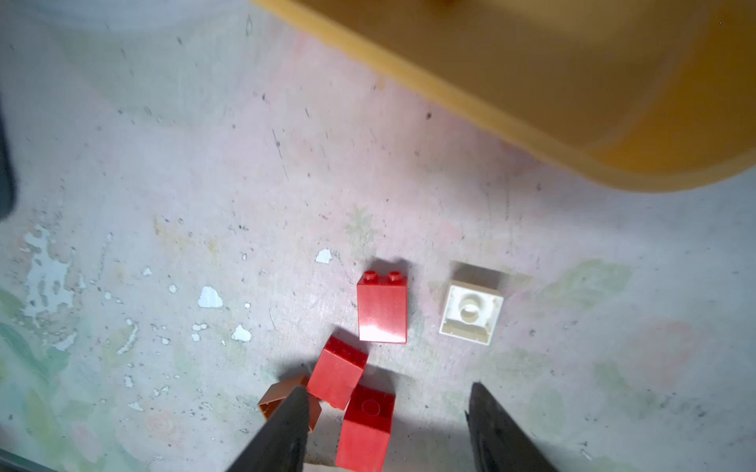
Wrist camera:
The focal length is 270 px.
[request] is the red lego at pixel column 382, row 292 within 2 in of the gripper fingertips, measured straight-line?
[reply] no
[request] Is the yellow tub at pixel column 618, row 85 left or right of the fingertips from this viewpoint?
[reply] right
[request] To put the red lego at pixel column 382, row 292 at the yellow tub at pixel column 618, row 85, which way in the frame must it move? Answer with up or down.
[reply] up
